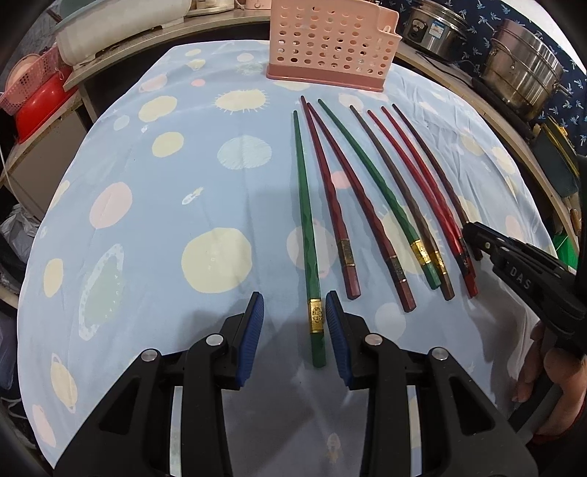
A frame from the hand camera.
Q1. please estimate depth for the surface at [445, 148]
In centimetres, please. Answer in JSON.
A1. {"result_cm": 23.4}

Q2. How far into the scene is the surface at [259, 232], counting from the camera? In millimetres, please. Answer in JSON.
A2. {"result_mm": 151}

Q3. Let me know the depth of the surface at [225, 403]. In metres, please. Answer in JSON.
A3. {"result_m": 0.096}

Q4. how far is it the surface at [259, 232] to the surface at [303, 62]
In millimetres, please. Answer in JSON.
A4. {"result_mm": 263}

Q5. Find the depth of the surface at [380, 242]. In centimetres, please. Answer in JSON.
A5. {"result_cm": 15.5}

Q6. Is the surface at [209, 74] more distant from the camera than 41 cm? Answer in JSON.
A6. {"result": false}

